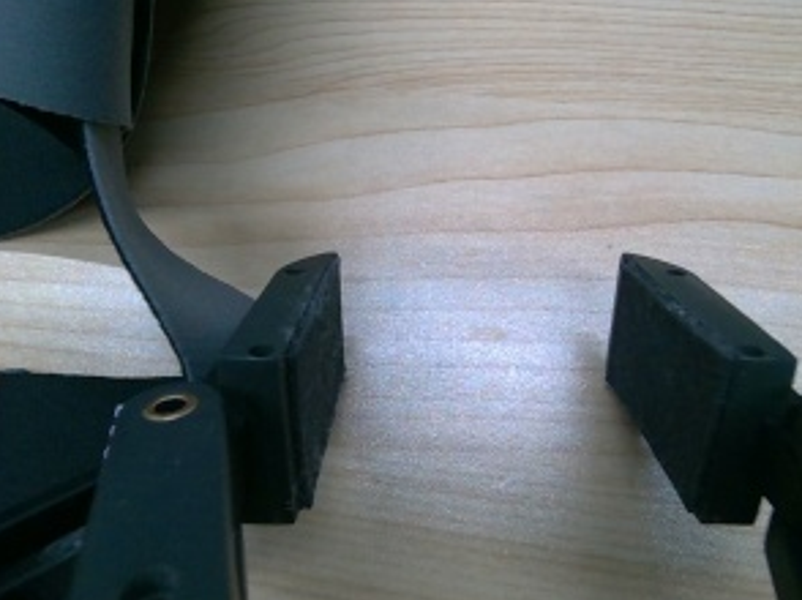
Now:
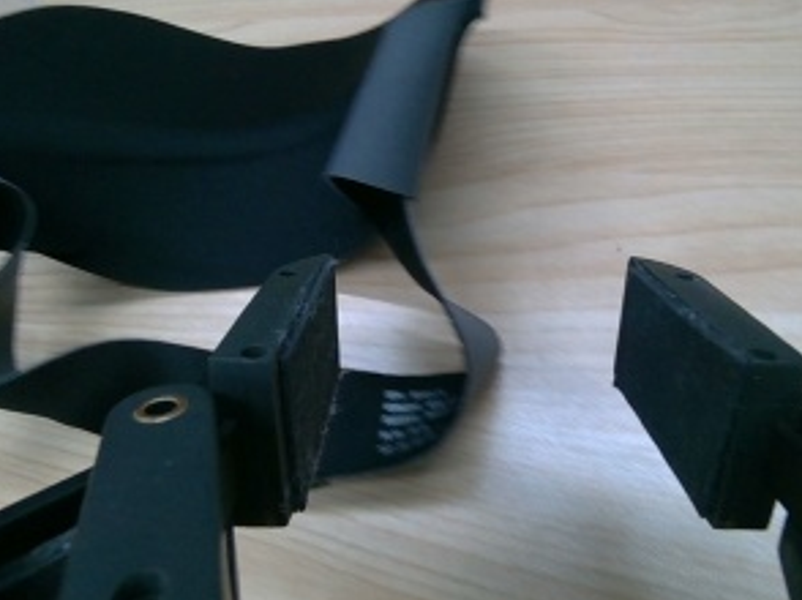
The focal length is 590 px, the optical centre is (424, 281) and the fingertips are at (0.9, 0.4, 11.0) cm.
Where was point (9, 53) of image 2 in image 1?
out of view
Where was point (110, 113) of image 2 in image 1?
out of view
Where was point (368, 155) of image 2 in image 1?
[2, 48]
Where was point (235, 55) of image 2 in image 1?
out of view
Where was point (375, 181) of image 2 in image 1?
[12, 94]
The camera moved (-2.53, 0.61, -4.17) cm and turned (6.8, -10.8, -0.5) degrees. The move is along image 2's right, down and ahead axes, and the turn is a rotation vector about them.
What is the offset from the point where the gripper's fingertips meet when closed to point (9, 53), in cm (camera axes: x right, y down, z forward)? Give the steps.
In image 1: out of view, so can't triangulate
Estimated depth ≈ 19.1 cm
Right of the camera ≈ -13.6 cm
Down from the camera ≈ -7.5 cm
From the fingertips = (right, down, depth) - fingertips = (-13.6, -7.5, 19.1) - (0.9, 0.4, 11.0) = (-14.5, -7.9, 8.1) cm
Between the fingers? no
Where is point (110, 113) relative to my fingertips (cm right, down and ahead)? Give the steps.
In image 1: out of view, so can't triangulate
Estimated depth ≈ 20.5 cm
Right of the camera = (x - centre x) × depth / focal length = (110 - 424) × 20.5 / 590 = -10.9 cm
Down from the camera = (y - centre y) × depth / focal length = (113 - 281) × 20.5 / 590 = -5.8 cm
From the fingertips = (right, down, depth) - fingertips = (-10.9, -5.8, 20.5) - (0.9, 0.4, 11.0) = (-11.8, -6.2, 9.5) cm
Between the fingers? no
